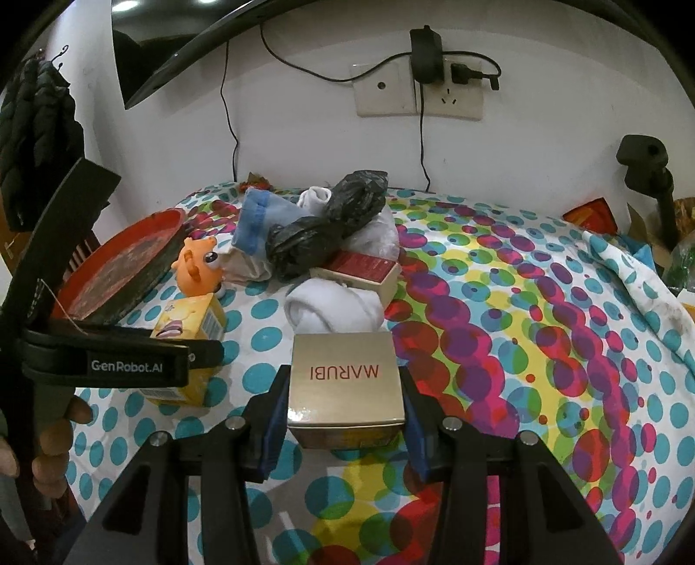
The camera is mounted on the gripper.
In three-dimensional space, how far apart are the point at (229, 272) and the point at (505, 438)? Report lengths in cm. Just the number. 25.4
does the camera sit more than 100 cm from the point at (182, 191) No.
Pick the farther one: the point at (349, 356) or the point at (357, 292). point at (357, 292)
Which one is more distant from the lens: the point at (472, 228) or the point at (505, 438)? point at (472, 228)
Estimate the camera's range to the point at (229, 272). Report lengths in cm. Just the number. 24.5
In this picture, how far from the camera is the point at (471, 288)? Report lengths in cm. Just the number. 20.1
